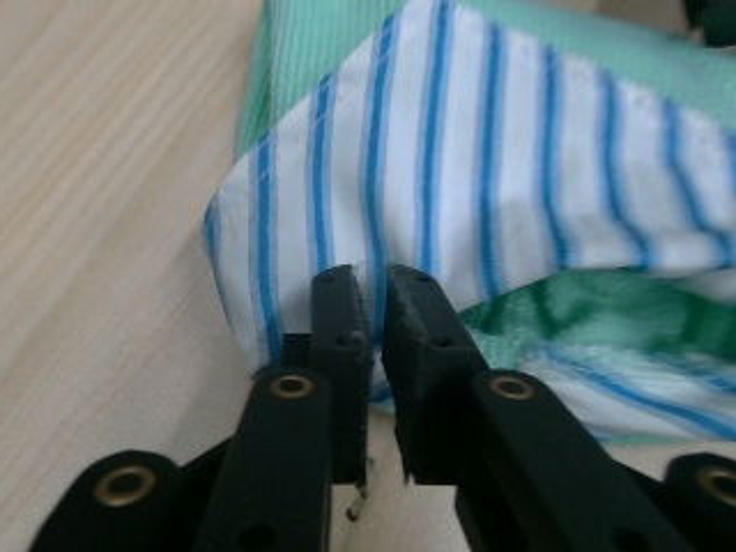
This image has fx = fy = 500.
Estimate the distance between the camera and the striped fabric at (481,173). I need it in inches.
4.3 inches
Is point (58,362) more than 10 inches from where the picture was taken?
no
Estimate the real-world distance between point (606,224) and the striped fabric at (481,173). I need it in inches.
1.0 inches
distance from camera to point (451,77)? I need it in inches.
4.5 inches
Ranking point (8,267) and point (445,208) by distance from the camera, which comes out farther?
point (8,267)
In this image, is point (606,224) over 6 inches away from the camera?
no
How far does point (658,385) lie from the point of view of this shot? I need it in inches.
4.1 inches
